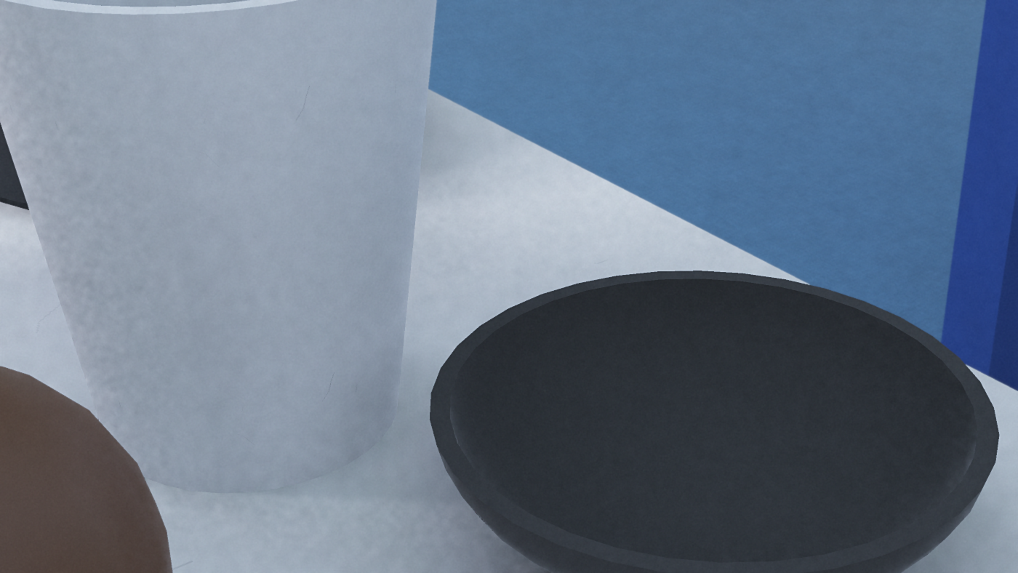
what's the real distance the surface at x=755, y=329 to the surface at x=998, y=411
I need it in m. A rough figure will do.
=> It's about 0.04 meters.
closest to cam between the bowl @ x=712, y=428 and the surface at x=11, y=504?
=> That's the surface at x=11, y=504.
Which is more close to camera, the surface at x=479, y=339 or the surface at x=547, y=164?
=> The surface at x=479, y=339 is nearer.
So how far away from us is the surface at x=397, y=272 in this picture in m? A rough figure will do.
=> Approximately 0.25 meters.
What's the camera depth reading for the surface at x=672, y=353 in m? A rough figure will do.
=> It's 0.27 meters away.
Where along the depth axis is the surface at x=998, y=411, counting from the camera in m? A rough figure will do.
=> I'd say 0.27 meters.
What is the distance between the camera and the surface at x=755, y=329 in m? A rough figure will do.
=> About 0.27 meters.
